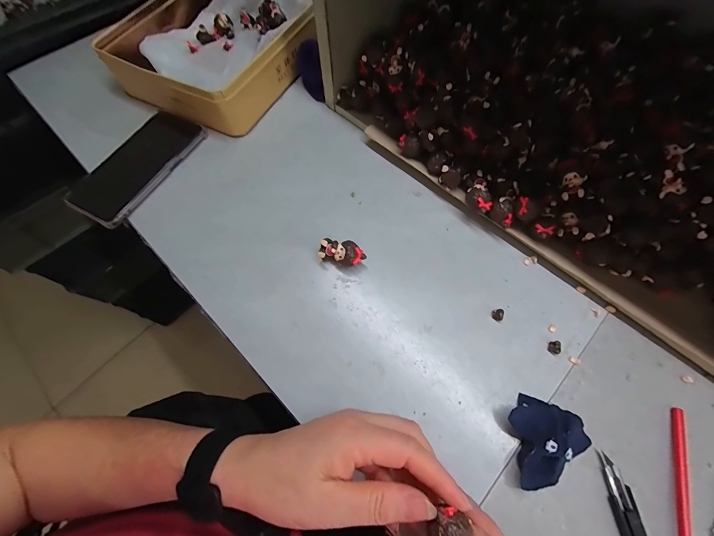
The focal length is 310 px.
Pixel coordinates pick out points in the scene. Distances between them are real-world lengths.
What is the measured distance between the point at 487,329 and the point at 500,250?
0.086m

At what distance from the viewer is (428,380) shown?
26.7cm

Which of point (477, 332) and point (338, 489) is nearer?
point (338, 489)

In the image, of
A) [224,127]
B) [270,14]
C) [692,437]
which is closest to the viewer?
[692,437]

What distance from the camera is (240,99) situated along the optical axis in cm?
35.8

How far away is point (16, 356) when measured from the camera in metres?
1.220

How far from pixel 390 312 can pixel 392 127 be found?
217 mm

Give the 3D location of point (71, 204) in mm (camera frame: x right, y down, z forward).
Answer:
(-309, -69, 334)

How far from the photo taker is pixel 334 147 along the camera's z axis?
1.185 feet

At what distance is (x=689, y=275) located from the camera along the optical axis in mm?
270

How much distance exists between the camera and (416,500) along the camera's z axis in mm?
179

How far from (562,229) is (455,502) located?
0.250 metres

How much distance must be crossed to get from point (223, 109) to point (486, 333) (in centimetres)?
37.0

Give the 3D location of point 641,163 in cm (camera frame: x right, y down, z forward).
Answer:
(28.0, -10.3, 30.4)

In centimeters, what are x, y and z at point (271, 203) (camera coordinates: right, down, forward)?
(-9.3, -7.0, 33.5)

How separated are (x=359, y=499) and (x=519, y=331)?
0.642ft

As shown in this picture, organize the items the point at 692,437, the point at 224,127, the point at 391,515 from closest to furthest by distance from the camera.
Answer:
the point at 391,515 < the point at 692,437 < the point at 224,127

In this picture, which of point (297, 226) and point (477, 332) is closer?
point (477, 332)

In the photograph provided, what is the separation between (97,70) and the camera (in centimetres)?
51.9

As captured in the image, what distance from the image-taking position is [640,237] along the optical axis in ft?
0.944

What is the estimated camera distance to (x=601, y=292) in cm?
29.2

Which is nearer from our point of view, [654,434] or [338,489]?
[338,489]

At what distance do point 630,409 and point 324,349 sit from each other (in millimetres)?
260
